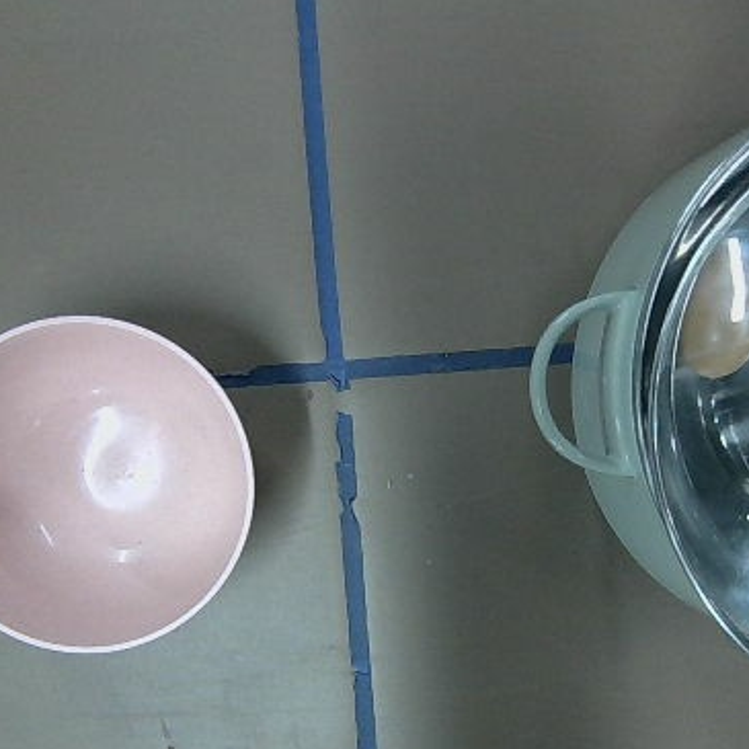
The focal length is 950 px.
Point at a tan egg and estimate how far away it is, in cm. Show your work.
Pixel: (723, 323)
Edges: (706, 377), (746, 258)
Size in pixels = √((746 − 706)² + (377 − 258)²) = 126 px
True size ≈ 5.6 cm
Depth = focal length × true size ÷ size in pixels = 950 × 5.6 ÷ 126 = 42.2 cm
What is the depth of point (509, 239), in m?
0.48
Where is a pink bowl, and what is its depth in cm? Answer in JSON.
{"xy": [85, 491], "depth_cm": 47.7}
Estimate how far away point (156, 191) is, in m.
0.47
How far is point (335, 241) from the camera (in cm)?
47.8
